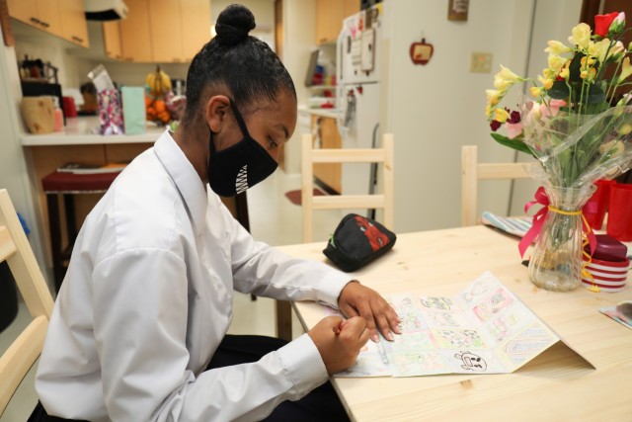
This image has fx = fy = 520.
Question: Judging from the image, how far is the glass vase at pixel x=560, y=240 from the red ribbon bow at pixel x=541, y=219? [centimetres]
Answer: As the crow flies, the glass vase at pixel x=560, y=240 to the red ribbon bow at pixel x=541, y=219 is 5.7 cm.

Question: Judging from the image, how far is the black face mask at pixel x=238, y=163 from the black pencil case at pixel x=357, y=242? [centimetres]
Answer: As the crow flies, the black face mask at pixel x=238, y=163 to the black pencil case at pixel x=357, y=242 is 34.6 cm.

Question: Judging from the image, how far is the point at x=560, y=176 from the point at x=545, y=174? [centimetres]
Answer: As the crow flies, the point at x=560, y=176 to the point at x=545, y=174 is 3.0 cm.

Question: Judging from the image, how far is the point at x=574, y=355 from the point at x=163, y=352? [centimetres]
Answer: As the crow flies, the point at x=574, y=355 to the point at x=163, y=352 is 63.0 cm.

